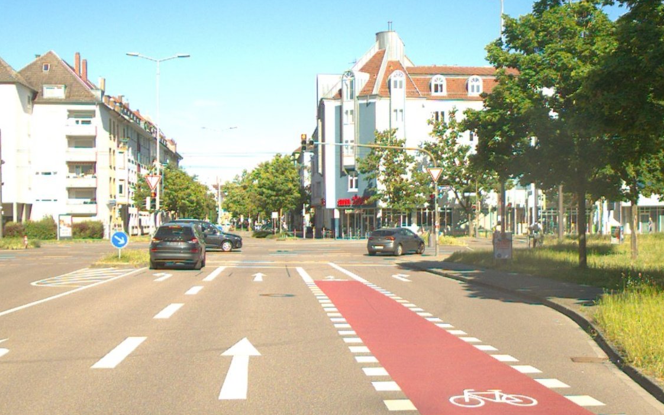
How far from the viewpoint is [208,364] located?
37.1ft

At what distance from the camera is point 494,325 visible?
52.6 feet

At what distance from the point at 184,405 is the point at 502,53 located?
22761mm

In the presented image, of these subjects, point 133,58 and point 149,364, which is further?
point 133,58

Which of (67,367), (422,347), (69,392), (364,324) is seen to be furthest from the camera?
(364,324)

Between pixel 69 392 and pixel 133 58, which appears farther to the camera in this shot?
pixel 133 58

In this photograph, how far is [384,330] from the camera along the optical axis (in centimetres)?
1513

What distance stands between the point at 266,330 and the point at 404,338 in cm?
246

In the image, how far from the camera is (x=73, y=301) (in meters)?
21.6

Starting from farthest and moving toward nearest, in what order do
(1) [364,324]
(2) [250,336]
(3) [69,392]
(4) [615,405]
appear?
(1) [364,324]
(2) [250,336]
(3) [69,392]
(4) [615,405]

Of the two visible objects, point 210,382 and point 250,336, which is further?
point 250,336

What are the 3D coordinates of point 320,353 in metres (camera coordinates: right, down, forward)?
(-0.14, 1.79, 12.30)

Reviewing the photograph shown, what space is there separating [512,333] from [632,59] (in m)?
9.69

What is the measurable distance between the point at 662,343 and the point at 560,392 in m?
1.78

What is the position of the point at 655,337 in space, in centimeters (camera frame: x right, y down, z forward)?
(365, 140, 1052)

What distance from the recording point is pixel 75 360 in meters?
11.8

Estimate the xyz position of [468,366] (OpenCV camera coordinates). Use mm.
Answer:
(1597, 1769, 11075)

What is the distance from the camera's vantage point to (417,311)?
1857 centimetres

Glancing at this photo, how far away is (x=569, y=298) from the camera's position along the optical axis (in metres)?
20.4

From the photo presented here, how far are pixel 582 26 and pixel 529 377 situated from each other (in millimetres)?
22532

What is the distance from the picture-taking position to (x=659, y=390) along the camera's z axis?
905 cm

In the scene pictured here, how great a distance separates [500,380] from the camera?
9920 millimetres

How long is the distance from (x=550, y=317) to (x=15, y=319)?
9601 mm
